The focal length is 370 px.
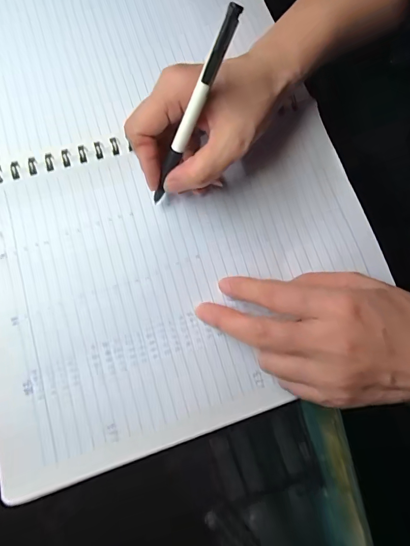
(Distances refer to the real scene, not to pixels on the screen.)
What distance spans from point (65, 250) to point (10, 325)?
6.0 cm

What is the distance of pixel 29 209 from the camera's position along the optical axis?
0.852 feet

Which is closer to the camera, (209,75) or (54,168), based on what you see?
(209,75)

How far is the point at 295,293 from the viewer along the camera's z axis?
0.232 metres

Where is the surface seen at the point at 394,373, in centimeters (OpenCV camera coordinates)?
(10.6, 5.4, 23.3)

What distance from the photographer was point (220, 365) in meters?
0.270

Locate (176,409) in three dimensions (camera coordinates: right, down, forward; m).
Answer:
(-0.020, 0.086, 0.261)

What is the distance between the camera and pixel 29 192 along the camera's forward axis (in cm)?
26.0

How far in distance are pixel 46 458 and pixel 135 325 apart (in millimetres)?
94

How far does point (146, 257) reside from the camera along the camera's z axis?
27.0 centimetres

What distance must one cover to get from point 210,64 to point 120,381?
206 mm

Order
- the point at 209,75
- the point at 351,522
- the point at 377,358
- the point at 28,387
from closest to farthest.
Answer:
1. the point at 209,75
2. the point at 377,358
3. the point at 28,387
4. the point at 351,522

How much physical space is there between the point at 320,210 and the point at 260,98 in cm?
10.2

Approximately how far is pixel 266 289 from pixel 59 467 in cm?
16.7

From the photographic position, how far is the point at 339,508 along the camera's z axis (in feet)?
0.922

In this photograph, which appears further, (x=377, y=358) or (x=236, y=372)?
(x=236, y=372)

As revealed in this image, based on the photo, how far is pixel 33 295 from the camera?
254 mm

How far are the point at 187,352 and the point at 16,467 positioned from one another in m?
0.122

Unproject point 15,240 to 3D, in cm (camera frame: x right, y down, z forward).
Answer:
(-13.5, -2.4, 25.7)

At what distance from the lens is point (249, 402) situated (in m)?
0.270

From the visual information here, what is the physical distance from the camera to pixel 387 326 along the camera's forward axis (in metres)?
0.227

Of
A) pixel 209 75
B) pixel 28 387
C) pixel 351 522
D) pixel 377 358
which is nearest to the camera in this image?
pixel 209 75

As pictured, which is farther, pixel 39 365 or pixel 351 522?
pixel 351 522
